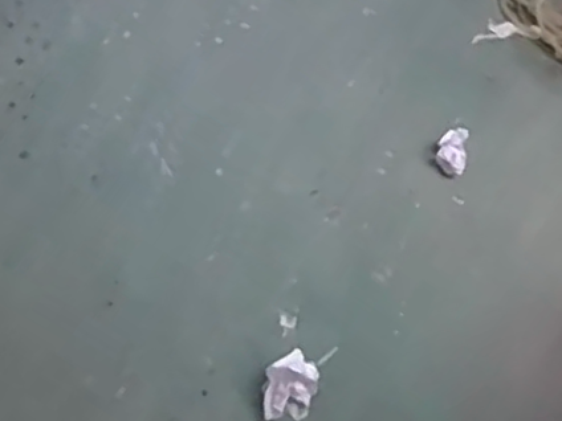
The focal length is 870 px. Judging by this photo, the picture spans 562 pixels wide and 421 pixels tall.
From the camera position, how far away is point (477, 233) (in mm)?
1500

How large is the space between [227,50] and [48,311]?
57.7 cm

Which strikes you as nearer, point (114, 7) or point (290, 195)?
point (290, 195)

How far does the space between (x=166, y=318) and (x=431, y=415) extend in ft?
1.58

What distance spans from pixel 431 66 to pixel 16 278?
0.84 m

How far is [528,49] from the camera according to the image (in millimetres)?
1603

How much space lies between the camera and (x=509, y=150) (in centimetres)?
152.8

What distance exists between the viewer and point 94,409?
1499 millimetres

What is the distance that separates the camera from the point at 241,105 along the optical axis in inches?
63.74

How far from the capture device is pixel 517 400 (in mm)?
1409

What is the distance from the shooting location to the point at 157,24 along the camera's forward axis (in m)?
1.72

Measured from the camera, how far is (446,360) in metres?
1.44

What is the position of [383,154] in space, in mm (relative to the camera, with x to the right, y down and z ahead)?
(187, -103, 1572)

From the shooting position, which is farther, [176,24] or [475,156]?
[176,24]

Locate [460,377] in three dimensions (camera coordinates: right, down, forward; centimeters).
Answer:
(30.0, 28.1, 142.3)

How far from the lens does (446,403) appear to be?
1411mm

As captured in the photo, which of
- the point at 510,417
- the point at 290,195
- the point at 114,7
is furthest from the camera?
the point at 114,7

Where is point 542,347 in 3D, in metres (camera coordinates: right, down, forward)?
(0.441, 0.231, 1.421)

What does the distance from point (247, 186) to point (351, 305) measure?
0.941ft

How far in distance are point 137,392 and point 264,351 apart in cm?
22.6

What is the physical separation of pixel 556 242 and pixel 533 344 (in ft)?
0.60

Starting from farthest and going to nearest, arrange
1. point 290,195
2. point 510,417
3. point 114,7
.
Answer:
point 114,7 > point 290,195 > point 510,417
